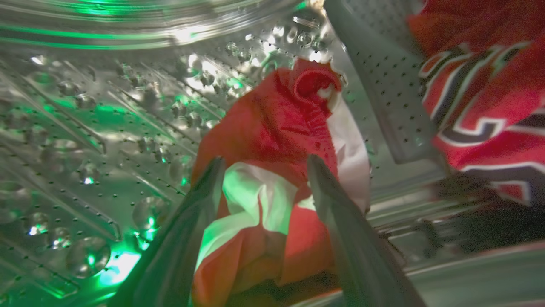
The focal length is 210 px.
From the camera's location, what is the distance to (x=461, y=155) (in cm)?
12.7

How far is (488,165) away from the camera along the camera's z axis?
4.53 inches

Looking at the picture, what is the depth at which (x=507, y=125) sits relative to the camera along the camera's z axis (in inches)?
4.19
